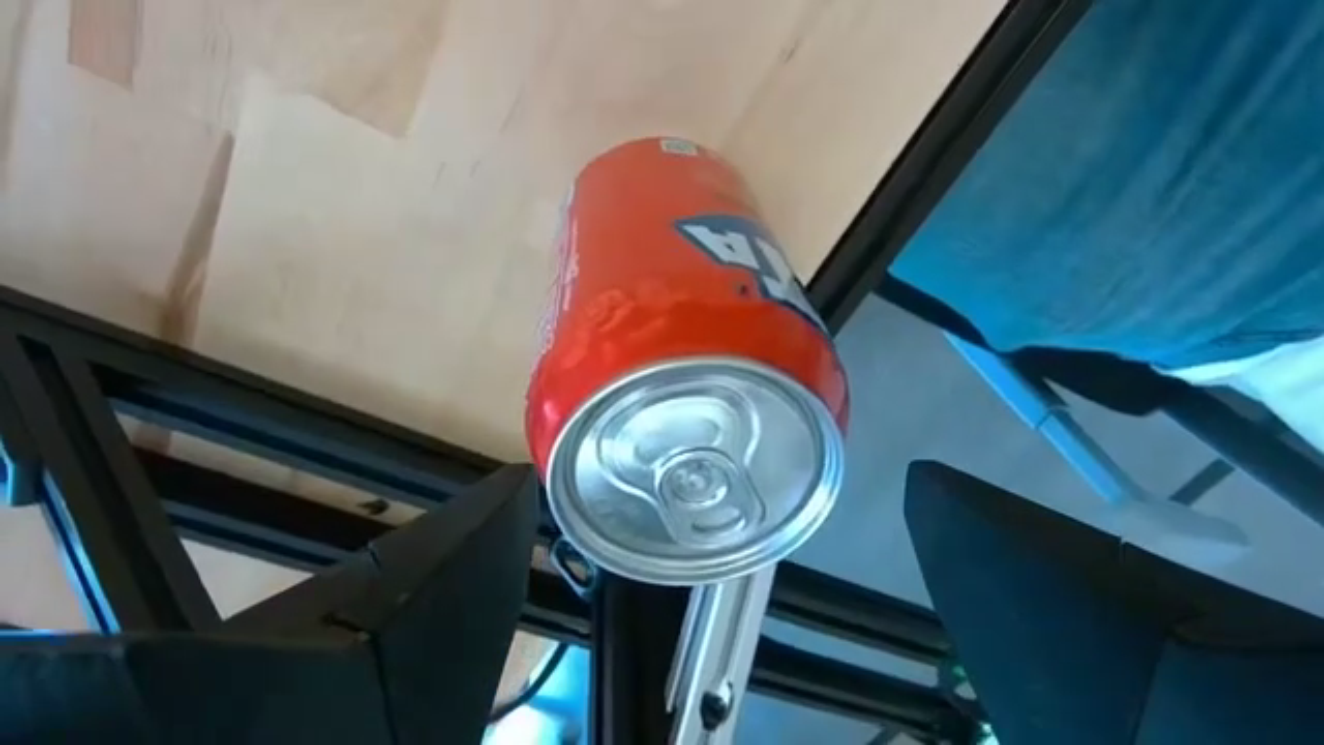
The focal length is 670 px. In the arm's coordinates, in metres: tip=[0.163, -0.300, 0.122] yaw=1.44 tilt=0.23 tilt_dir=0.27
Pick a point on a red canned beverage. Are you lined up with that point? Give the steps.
Red canned beverage: pixel (687, 402)
Spot straight below the gripper: (713, 435)
Gap right in the picture ≈ -0.004 m
Gap up in the picture ≈ 0.009 m
Picture right, in the arm's axes = (cos(yaw), sin(yaw)) = (cos(1.44), sin(1.44)) = (0.130, 0.991)
Picture up, in the arm's axes = (-sin(yaw), cos(yaw)) = (-0.991, 0.130)
Move = gap right × picture right + gap up × picture up = -0.004 × (0.130, 0.991) + 0.009 × (-0.991, 0.130) = (-0.009, -0.003) m
Goal = tip + move = (0.163, -0.300) + (-0.009, -0.003) = (0.154, -0.303) m
Distance to move = √((-0.009)² + (-0.003)²) = 0.009 m
Lined up (within 0.02 m)? 0.009 < 0.02, so yes
